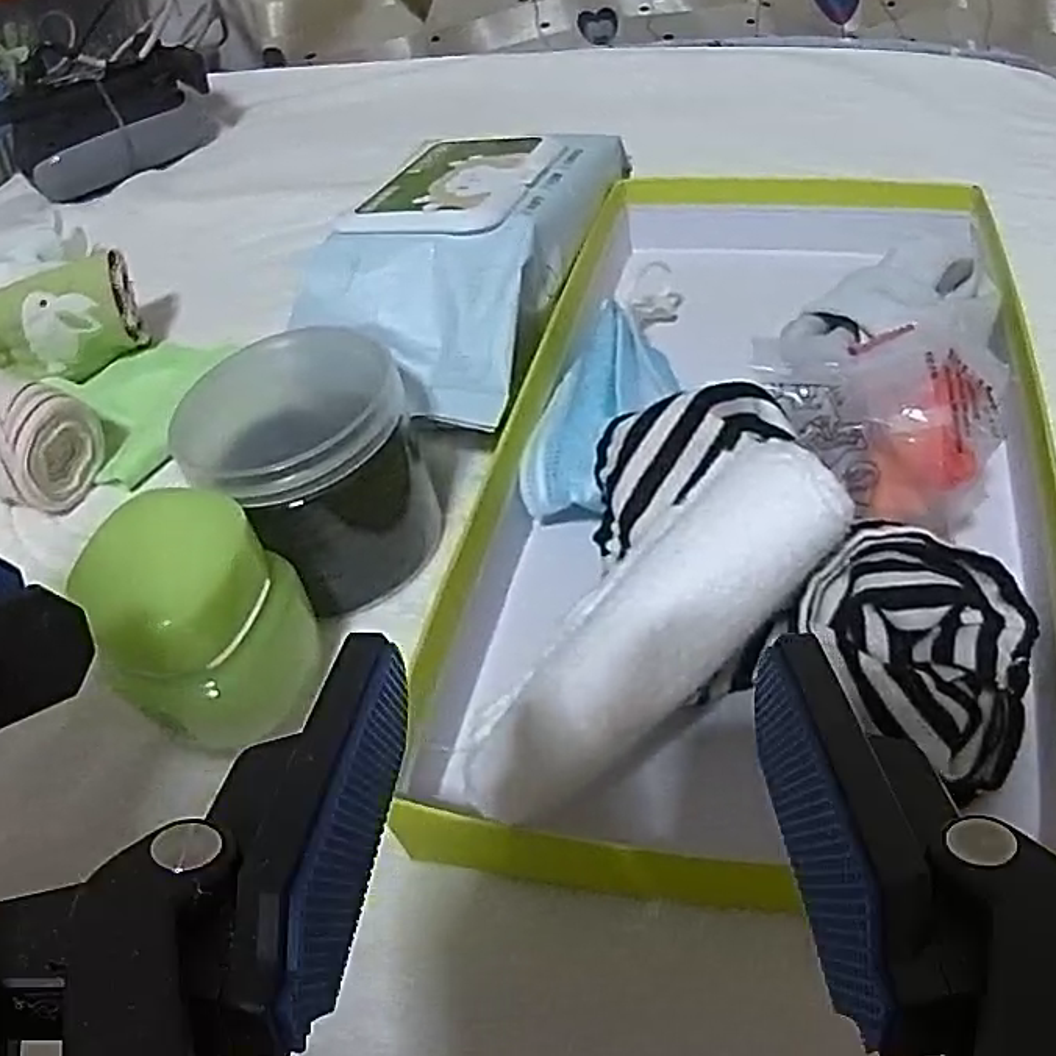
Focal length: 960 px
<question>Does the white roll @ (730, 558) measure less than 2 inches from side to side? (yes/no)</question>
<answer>Yes.</answer>
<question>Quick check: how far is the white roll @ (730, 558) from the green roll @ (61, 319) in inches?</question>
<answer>12.7</answer>
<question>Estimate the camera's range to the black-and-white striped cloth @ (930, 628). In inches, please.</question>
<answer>7.9</answer>
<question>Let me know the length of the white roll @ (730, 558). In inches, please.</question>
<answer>3.9</answer>
